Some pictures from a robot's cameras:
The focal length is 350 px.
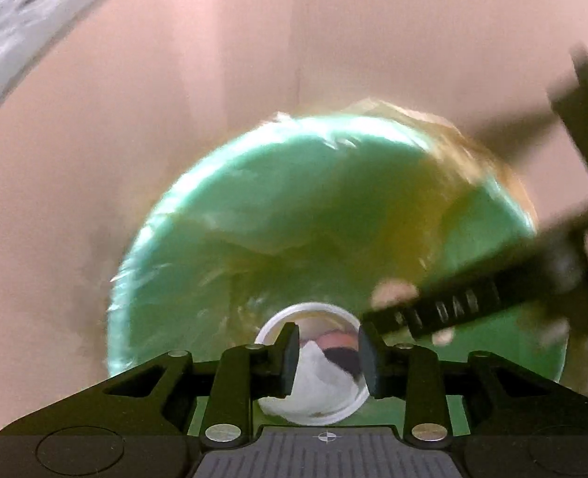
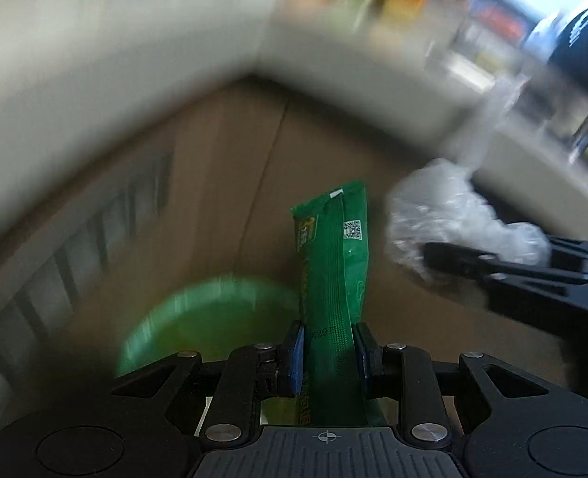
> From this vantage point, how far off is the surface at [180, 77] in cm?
17.6 cm
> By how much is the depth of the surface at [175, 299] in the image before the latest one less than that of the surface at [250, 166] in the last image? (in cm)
9.5 cm
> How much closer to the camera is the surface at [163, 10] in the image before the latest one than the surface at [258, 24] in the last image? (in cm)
7.1 cm
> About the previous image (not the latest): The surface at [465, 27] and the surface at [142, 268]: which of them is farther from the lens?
the surface at [142, 268]
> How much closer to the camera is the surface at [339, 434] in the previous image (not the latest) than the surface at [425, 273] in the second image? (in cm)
12.4 cm
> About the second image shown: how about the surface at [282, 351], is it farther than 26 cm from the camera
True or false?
false
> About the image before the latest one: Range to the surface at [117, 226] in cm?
19.9 cm
